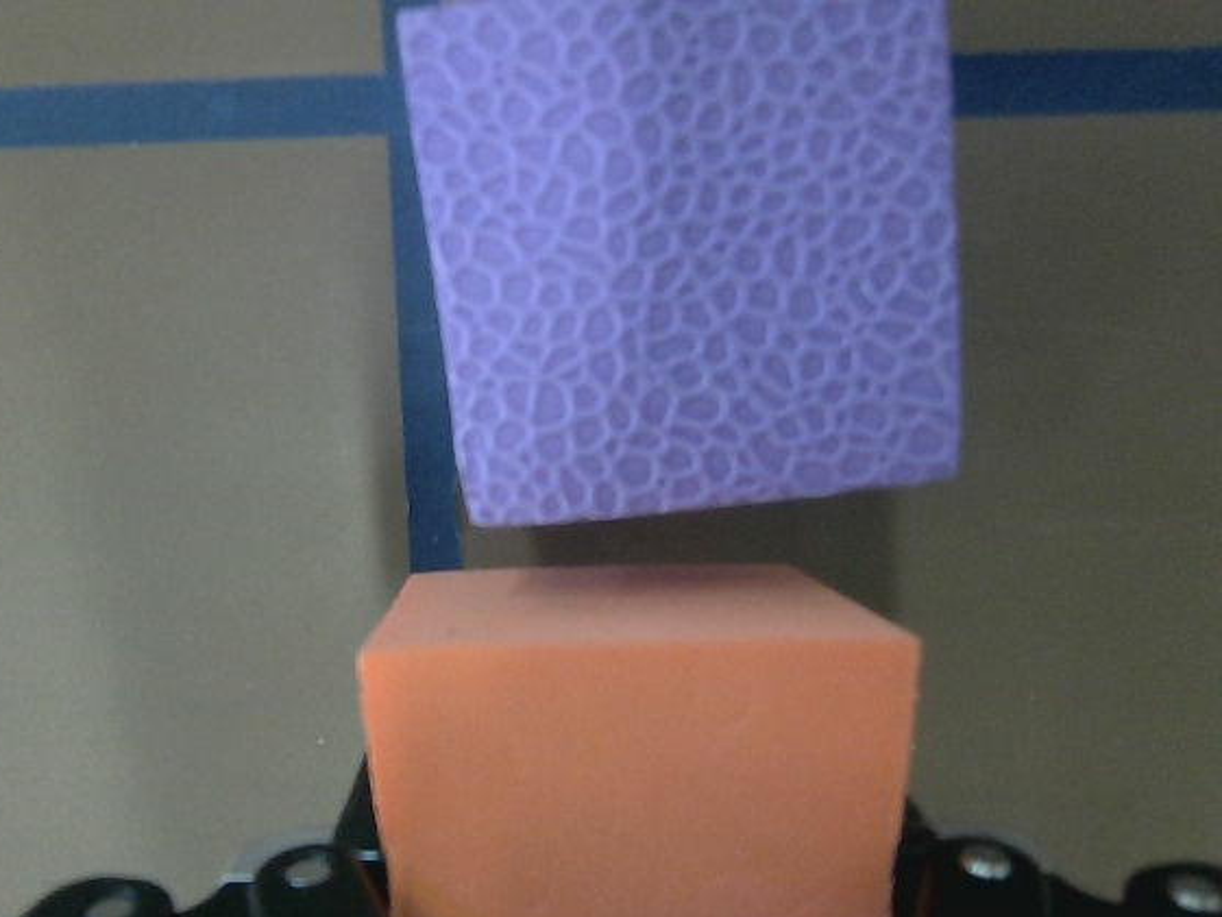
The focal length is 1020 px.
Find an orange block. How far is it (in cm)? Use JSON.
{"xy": [639, 767], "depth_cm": 11.4}
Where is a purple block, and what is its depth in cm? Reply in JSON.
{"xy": [691, 205], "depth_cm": 11.2}
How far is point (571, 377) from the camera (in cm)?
11.7
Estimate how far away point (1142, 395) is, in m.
0.176
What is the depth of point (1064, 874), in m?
0.199
